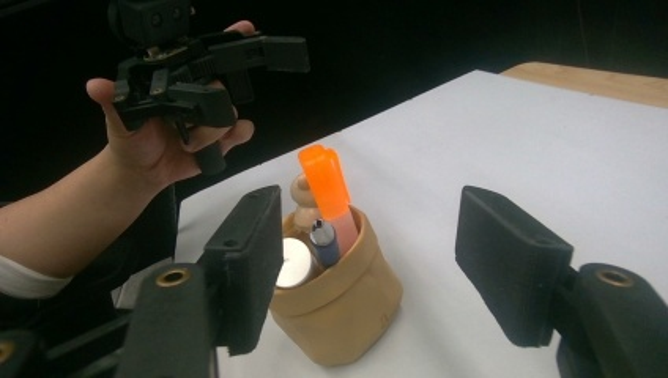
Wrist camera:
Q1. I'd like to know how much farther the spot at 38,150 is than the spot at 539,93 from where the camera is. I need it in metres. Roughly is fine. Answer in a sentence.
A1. Compared with the spot at 539,93, the spot at 38,150 is farther from the lens by 0.47 m.

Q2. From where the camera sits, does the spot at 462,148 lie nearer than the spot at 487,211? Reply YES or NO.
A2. NO

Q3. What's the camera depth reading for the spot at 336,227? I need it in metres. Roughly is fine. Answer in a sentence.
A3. Looking through the camera, the spot at 336,227 is about 0.19 m away.

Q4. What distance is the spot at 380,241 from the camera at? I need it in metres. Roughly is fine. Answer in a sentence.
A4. The camera sees the spot at 380,241 at a depth of 0.29 m.

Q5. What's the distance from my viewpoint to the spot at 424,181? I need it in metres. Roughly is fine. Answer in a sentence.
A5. The distance from the camera to the spot at 424,181 is 0.35 m.

